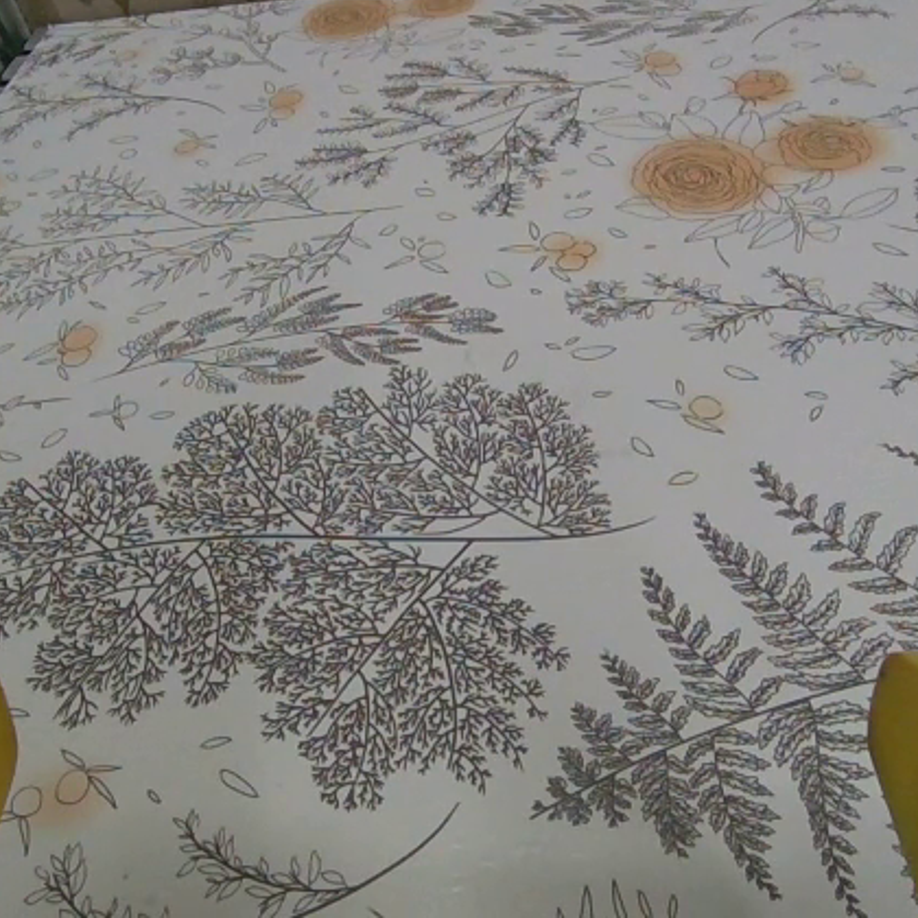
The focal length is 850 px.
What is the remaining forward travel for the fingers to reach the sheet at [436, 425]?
Roughly 0.117 m ahead of the tips.
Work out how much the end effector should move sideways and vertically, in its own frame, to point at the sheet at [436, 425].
Move 0.003 m right and 0.027 m down.
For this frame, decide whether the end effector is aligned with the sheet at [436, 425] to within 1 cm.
no
